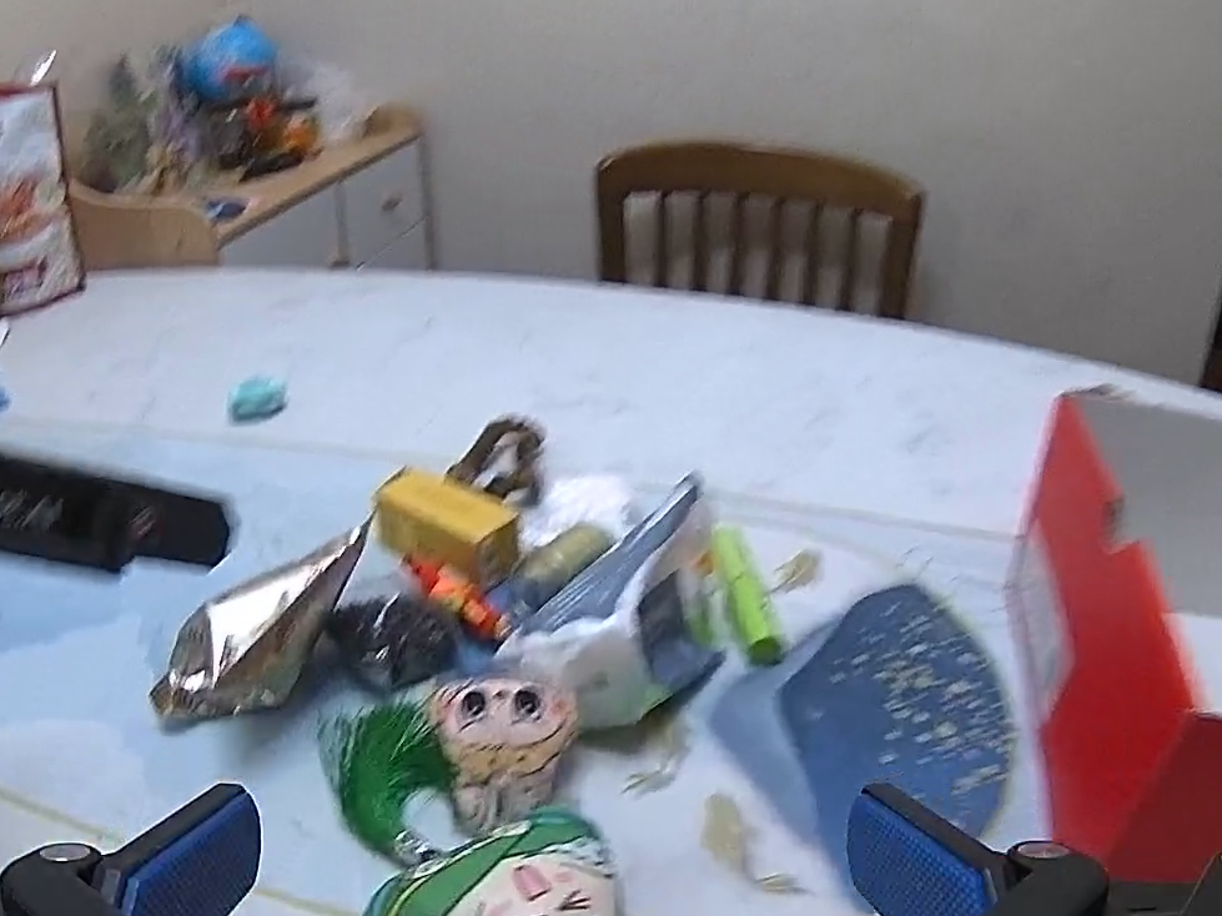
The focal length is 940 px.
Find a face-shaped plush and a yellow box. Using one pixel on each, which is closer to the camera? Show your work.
Face-shaped plush: at (504, 731), depth ≈ 31.7 cm
Yellow box: at (449, 523), depth ≈ 42.3 cm
Comparison: 31.7 < 42.3
Closer to the camera: face-shaped plush
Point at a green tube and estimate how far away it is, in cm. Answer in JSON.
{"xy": [754, 624], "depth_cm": 38.8}
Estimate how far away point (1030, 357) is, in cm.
65.3
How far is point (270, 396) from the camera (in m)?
0.58
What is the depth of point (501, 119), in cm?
129.5
